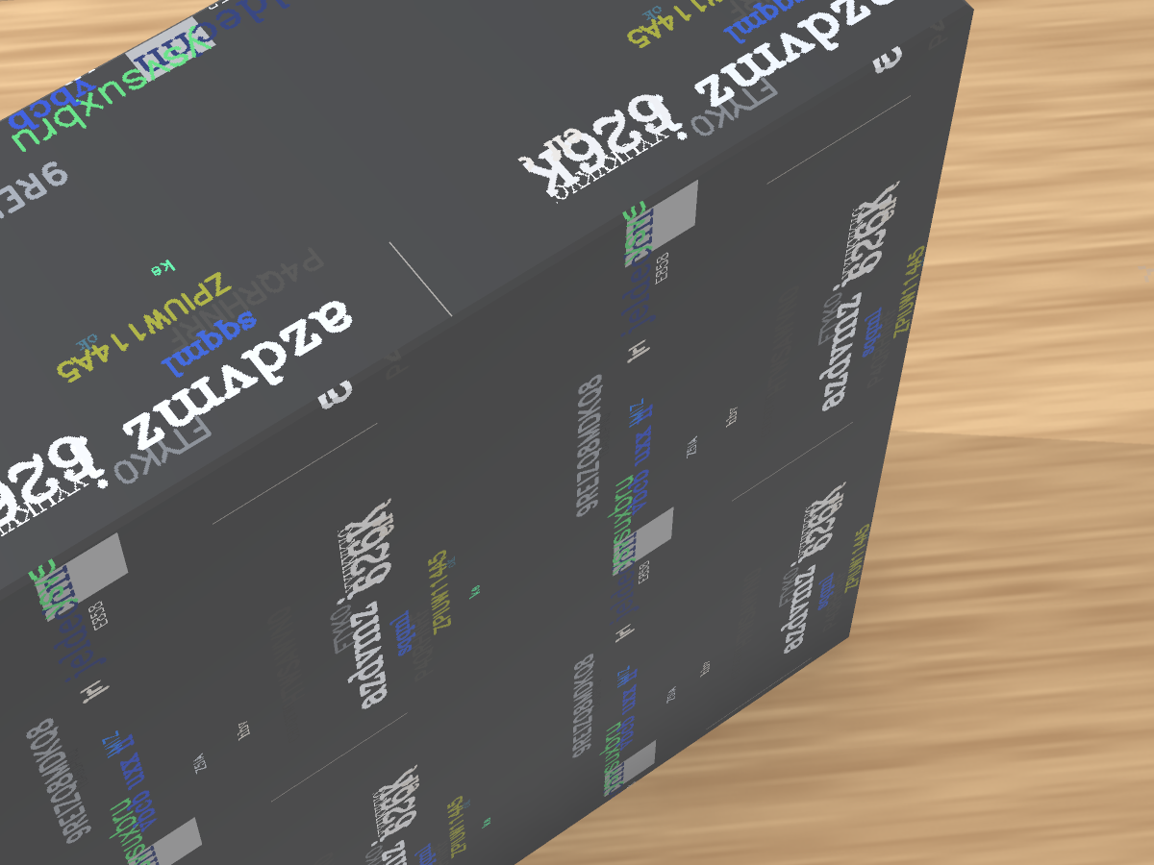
Q1. Compute the depth of point x=628, y=8 in camera coordinates. Reply in plain English.
A1. Maybe 38.3 cm.

Q2. From the camera's viewpoint, is point x=238, y=685 closer in than point x=896, y=477?
A2. Yes

Q3. Give the depth of point x=202, y=480 relative to the camera. Reply in plain English.
A3. Maybe 34.8 cm.

Q4. How far does the camera sit from point x=135, y=678? Reply in plain English.
A4. I'd estimate 37.6 cm.

